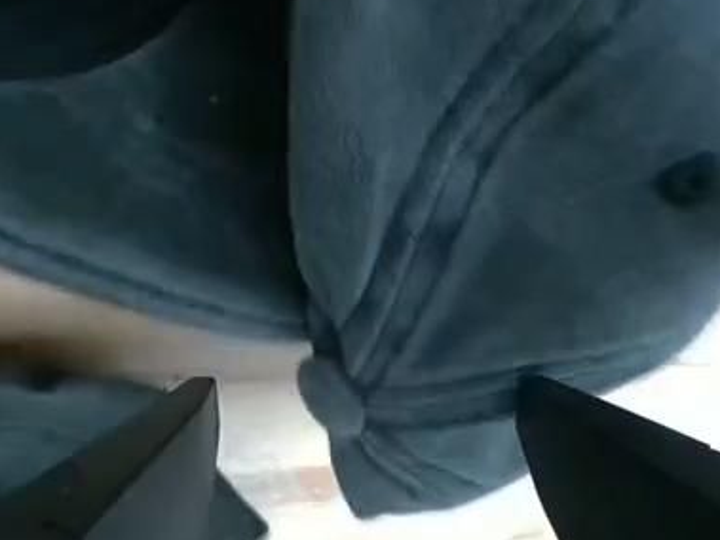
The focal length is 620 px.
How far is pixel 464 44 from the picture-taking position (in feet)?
0.28

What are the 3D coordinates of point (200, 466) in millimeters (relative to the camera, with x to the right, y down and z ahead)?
(-24, 30, 91)

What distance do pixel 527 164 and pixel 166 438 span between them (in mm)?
65

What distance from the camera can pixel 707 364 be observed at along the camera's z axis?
360 mm

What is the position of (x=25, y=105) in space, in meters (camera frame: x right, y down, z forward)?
(-0.071, -0.035, 0.125)

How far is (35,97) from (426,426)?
10.4cm

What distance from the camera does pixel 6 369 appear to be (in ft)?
0.47

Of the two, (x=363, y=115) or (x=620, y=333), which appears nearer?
(x=363, y=115)

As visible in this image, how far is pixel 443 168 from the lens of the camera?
0.301 feet

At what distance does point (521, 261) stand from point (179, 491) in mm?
63

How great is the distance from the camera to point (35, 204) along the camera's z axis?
0.13 m

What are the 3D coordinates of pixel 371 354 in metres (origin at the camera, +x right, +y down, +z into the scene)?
(0.002, 0.014, 0.104)

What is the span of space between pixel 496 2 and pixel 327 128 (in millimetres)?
27

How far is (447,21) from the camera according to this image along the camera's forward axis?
83mm

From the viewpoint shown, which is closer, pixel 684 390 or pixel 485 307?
pixel 485 307

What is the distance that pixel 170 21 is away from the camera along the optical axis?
0.14 m

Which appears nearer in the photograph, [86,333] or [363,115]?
[363,115]

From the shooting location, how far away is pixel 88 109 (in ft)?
0.43

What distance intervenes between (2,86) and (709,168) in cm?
13.0

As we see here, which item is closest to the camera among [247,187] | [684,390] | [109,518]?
[109,518]

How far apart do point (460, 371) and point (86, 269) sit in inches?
3.69

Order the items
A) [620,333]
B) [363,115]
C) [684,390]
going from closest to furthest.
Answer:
[363,115]
[620,333]
[684,390]

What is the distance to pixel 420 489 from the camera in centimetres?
11.8
